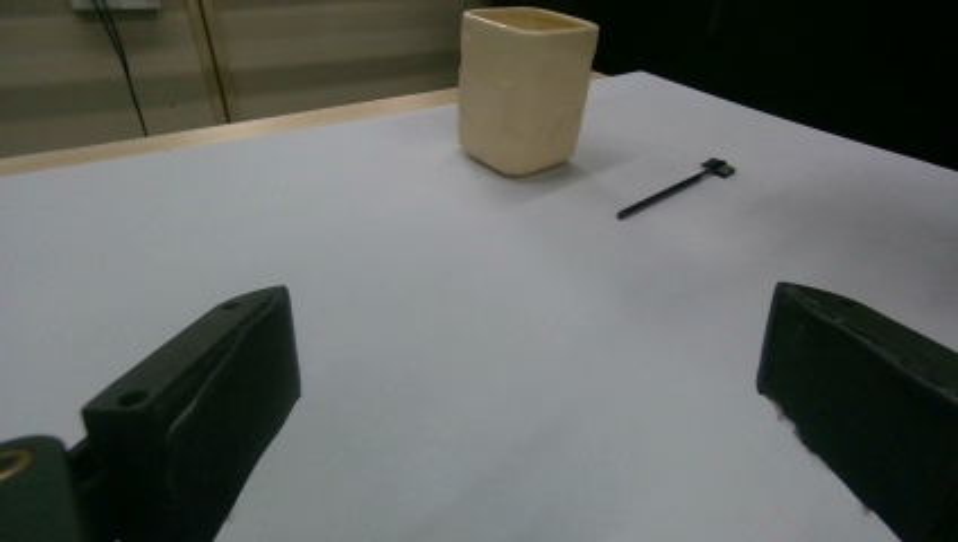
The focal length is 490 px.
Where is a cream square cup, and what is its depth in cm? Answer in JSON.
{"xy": [527, 44], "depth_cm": 32.8}
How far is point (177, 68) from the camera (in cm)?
125.8
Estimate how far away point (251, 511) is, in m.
0.17
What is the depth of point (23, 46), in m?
1.05
